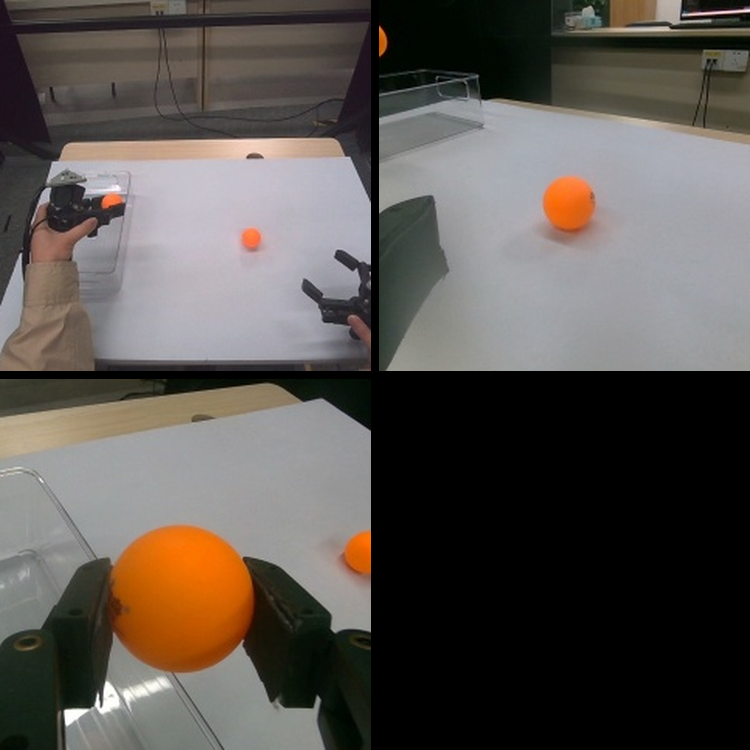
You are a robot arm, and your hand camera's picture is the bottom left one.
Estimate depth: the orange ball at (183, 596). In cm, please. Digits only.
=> 7.1
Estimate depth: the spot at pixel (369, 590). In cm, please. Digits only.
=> 33.6
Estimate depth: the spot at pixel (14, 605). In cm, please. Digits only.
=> 22.0
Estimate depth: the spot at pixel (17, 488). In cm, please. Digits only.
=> 19.9
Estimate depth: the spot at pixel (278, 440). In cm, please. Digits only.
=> 47.4
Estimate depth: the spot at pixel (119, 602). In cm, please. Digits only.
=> 7.6
